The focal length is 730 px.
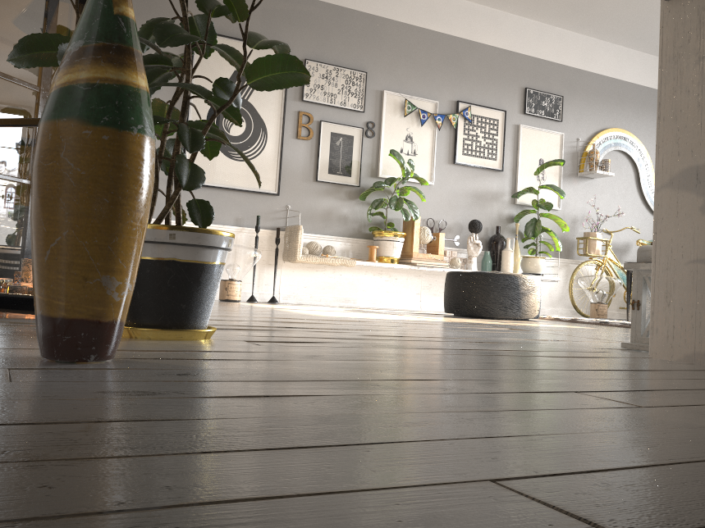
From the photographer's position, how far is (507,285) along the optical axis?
520 cm

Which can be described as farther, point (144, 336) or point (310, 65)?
point (310, 65)

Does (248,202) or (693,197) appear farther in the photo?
(248,202)

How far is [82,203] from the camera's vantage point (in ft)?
4.17

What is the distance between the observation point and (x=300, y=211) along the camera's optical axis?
20.1ft

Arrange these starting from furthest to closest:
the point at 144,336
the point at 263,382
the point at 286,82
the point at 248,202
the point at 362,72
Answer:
the point at 362,72
the point at 248,202
the point at 286,82
the point at 144,336
the point at 263,382

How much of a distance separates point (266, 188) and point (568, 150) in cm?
336

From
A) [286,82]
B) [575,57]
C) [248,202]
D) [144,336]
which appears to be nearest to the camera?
[144,336]

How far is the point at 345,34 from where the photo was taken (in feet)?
20.7

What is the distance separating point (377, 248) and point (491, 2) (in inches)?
108

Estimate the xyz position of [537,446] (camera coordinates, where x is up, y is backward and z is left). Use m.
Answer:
(-0.20, -0.82, -0.21)

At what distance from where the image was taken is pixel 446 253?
6.66 m

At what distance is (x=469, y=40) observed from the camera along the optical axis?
22.7 feet

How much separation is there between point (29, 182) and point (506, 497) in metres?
2.29

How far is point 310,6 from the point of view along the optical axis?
616cm

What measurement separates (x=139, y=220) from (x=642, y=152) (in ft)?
24.8

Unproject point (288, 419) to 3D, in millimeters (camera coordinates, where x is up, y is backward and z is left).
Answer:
(-188, -893, 77)

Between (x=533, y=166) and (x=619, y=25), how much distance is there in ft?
5.59

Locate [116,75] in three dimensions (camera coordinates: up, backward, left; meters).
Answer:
(0.34, -1.31, 0.43)

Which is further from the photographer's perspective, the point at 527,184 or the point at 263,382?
the point at 527,184

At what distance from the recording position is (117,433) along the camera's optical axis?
2.51 feet

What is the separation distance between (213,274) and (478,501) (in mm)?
1474

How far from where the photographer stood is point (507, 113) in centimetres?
711
